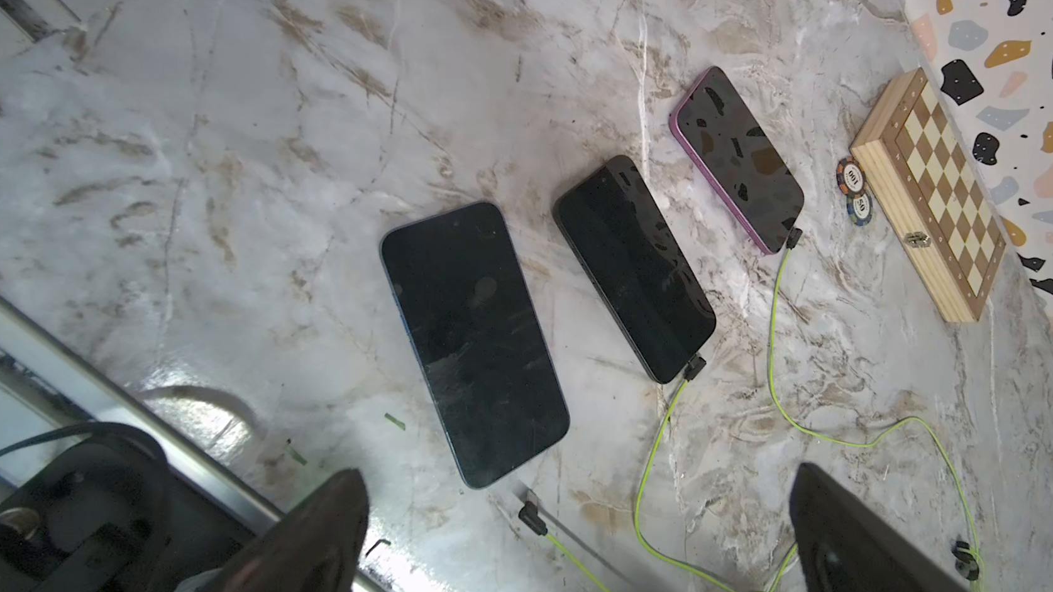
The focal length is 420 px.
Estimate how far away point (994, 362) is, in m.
0.54
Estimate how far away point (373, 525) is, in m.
0.22
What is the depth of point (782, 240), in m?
0.36
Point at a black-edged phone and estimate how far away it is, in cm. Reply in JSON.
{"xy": [632, 268], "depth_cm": 29.2}
